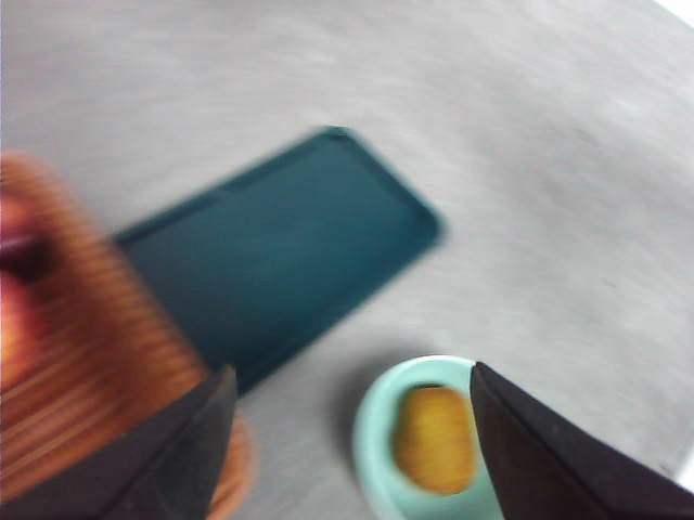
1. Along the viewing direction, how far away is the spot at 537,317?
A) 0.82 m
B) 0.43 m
B)
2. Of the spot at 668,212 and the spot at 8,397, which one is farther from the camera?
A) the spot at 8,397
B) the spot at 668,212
B)
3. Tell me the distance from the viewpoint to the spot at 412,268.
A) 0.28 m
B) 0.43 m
B)
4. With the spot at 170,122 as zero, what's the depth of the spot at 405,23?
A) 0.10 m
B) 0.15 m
B)
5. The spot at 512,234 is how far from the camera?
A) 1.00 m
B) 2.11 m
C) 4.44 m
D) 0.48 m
D)
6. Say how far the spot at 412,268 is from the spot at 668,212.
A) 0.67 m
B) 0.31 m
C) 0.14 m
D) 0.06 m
B)
